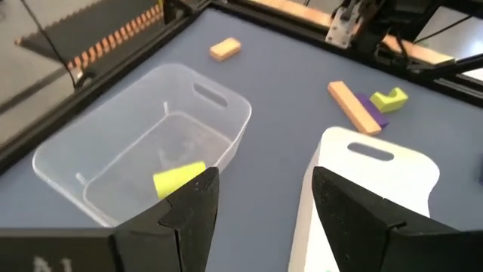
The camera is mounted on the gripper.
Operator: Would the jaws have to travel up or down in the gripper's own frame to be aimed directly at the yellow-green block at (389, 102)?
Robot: You'd move down.
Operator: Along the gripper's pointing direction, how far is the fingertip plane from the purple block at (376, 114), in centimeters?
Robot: Approximately 30.9 centimeters.
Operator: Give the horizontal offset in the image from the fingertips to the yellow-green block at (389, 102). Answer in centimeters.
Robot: Something like 24.2 centimeters right.
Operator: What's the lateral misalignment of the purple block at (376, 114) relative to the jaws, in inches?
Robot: Something like 8.5 inches right.
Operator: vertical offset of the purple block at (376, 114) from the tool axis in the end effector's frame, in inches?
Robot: Shift 1.9 inches down.
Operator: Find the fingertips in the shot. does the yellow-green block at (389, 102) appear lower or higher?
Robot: In the shot, the yellow-green block at (389, 102) appears higher than the fingertips.
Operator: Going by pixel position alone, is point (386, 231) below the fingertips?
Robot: Yes.
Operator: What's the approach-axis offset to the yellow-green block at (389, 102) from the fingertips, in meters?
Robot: Approx. 0.322 meters.
